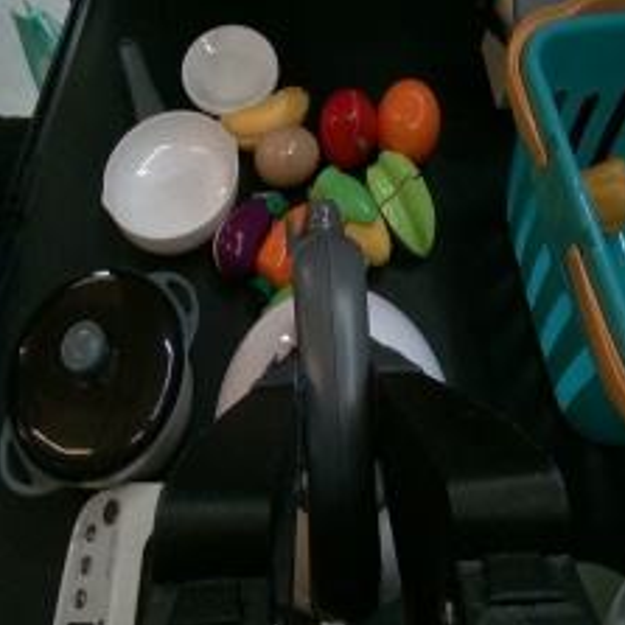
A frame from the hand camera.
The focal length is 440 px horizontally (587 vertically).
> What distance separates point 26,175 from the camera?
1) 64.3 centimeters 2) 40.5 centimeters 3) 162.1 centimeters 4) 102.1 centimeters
2
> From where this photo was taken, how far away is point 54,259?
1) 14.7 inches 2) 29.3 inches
1
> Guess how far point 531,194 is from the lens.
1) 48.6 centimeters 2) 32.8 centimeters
2
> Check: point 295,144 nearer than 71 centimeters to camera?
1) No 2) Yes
2
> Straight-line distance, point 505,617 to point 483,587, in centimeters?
0.4 centimeters
